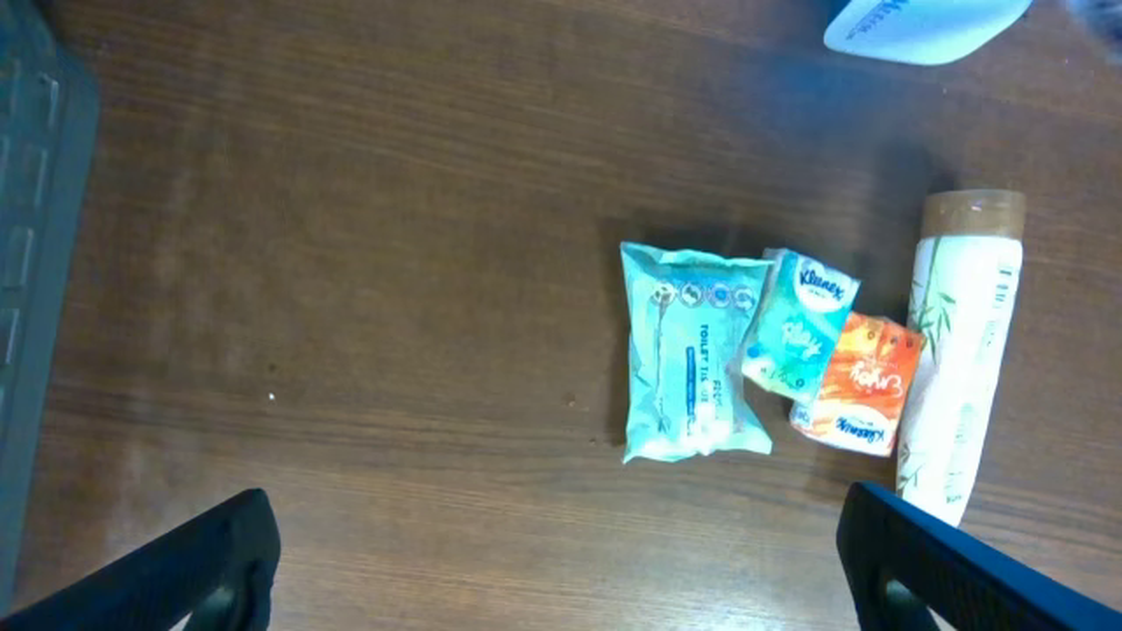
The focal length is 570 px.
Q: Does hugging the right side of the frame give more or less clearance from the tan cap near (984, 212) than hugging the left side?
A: less
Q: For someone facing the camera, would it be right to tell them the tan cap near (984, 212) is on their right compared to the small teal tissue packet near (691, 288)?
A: no
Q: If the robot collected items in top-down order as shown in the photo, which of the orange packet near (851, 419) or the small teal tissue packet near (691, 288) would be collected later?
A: the orange packet
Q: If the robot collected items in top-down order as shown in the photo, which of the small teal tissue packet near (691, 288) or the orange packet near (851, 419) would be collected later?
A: the orange packet
